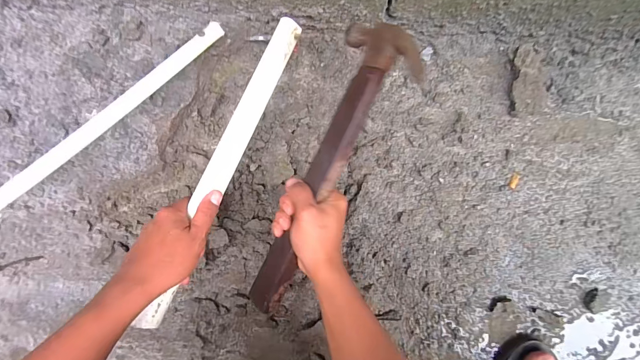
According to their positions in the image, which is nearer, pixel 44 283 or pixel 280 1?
pixel 280 1

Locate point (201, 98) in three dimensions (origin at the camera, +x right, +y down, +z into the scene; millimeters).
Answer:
(-189, -130, 522)

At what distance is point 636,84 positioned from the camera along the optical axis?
52.9 cm

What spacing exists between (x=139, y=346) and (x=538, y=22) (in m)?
0.764

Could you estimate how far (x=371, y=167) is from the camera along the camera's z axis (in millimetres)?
517

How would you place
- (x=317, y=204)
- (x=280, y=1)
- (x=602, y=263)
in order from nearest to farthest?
1. (x=317, y=204)
2. (x=280, y=1)
3. (x=602, y=263)

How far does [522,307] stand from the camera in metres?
0.500

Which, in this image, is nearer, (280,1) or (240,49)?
(280,1)

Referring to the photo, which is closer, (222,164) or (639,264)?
(222,164)

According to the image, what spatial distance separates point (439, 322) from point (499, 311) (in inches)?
3.57

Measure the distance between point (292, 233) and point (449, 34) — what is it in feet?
1.263

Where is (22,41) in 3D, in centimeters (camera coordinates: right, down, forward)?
(-45.9, -21.4, 50.8)

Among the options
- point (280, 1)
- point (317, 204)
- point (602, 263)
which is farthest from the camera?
point (602, 263)

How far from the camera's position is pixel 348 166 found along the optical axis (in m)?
0.517

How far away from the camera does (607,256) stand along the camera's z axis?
1.649ft

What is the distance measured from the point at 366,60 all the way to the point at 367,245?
10.02 inches

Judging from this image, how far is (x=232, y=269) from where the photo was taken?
0.516 metres

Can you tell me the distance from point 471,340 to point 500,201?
217 mm

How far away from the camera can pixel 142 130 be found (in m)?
0.497

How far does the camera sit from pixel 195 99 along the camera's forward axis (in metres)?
0.520

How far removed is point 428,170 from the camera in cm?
51.6

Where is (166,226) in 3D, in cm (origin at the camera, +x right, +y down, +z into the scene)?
(-16.3, 4.9, 35.0)

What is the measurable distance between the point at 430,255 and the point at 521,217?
0.152 m
